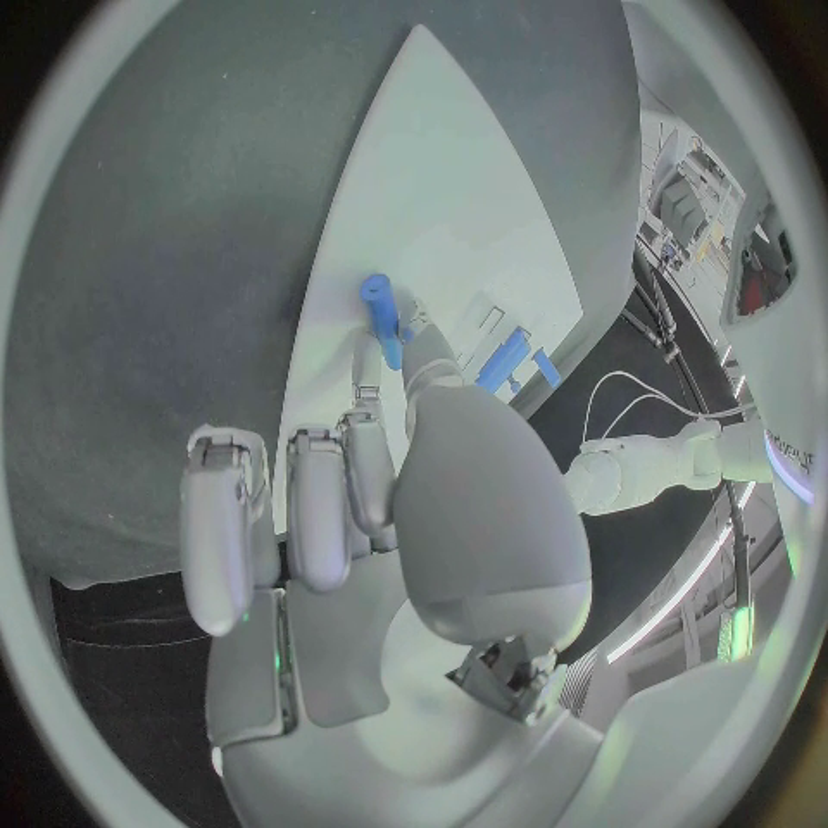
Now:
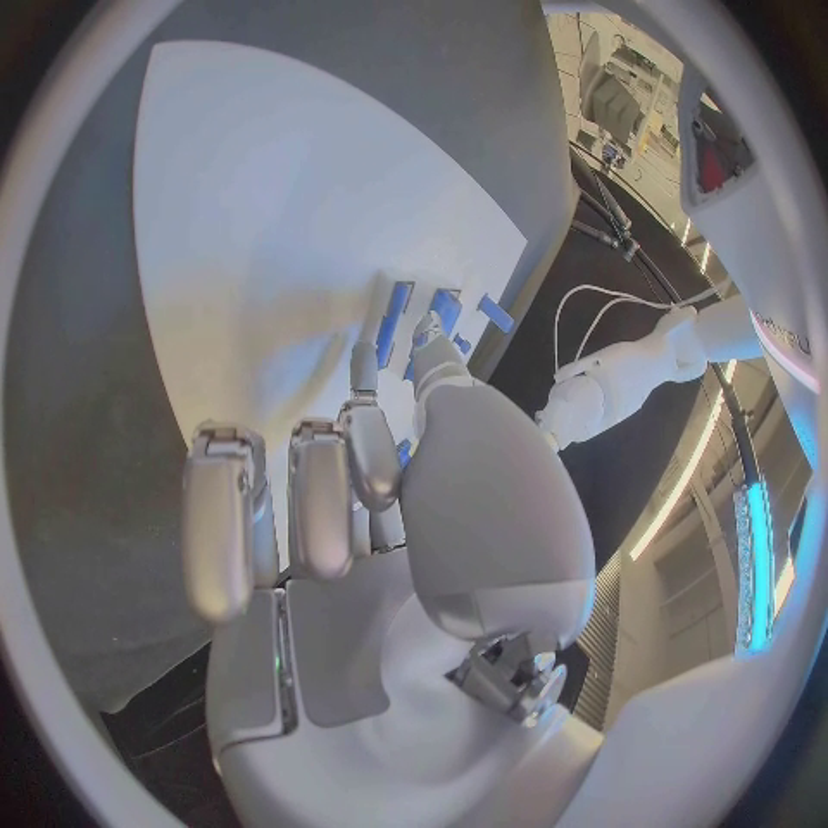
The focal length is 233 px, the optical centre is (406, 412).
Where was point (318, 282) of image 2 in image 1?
[444, 278]
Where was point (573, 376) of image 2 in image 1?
[597, 451]
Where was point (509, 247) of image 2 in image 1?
[568, 312]
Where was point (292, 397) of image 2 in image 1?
[387, 362]
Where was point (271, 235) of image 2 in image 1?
[433, 226]
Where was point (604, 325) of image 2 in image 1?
[634, 415]
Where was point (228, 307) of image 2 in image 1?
[384, 260]
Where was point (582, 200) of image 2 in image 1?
[635, 292]
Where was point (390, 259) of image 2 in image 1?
[492, 286]
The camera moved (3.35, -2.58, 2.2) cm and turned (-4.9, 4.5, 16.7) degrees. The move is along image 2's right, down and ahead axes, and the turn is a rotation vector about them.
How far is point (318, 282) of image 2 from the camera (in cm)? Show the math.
Same point in image 1: (444, 278)
Lens distortion: too large to triangulate
Depth by eye ≈ 9.8 cm
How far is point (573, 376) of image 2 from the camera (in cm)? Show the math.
Same point in image 1: (597, 451)
Lens distortion: too large to triangulate
Depth by eye ≈ 34.2 cm
